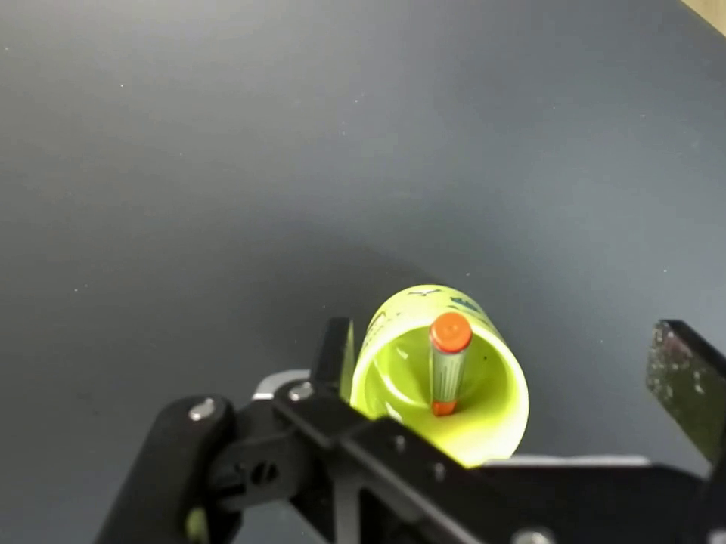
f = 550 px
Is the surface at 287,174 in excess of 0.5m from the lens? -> Nope
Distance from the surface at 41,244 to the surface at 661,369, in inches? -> The actual distance between the surface at 661,369 and the surface at 41,244 is close to 14.3in.
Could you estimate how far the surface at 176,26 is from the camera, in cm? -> The distance from the camera to the surface at 176,26 is 33.7cm.
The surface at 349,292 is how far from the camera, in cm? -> From the viewpoint of this photo, the surface at 349,292 is 35.5cm away.
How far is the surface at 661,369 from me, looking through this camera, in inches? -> Measured from the camera, the surface at 661,369 is 5.9in away.
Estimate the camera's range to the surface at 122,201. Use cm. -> From the viewpoint of this photo, the surface at 122,201 is 35.8cm away.
